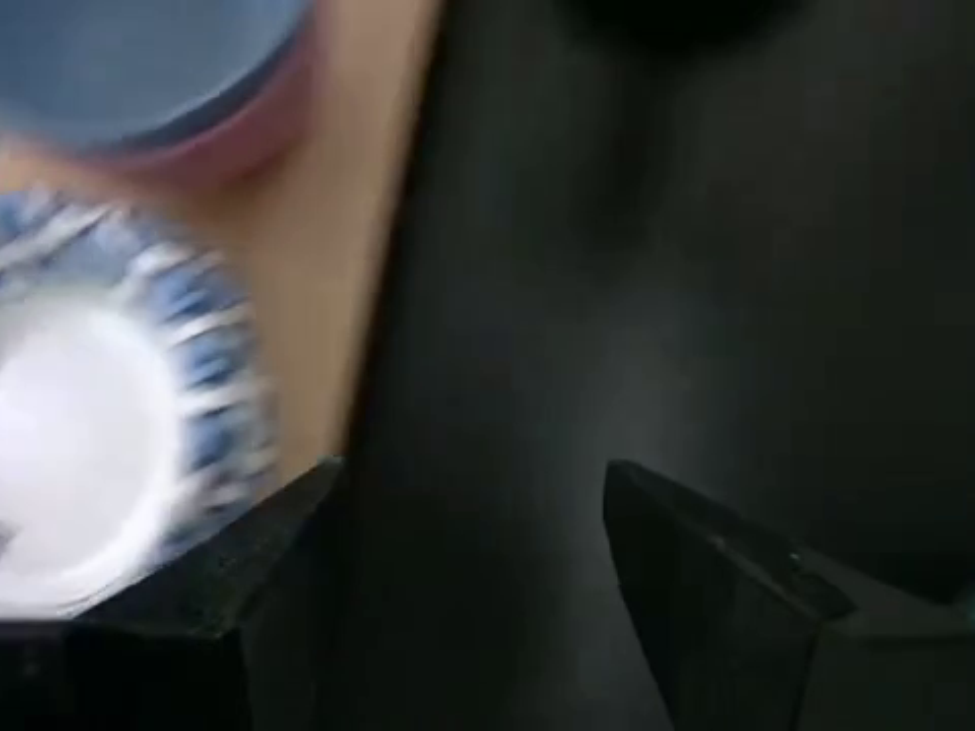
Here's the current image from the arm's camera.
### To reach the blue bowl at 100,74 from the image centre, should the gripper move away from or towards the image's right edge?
Away from.

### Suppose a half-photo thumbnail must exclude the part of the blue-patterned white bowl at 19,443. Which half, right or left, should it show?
Right.

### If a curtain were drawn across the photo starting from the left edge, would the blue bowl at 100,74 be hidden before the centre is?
Yes.

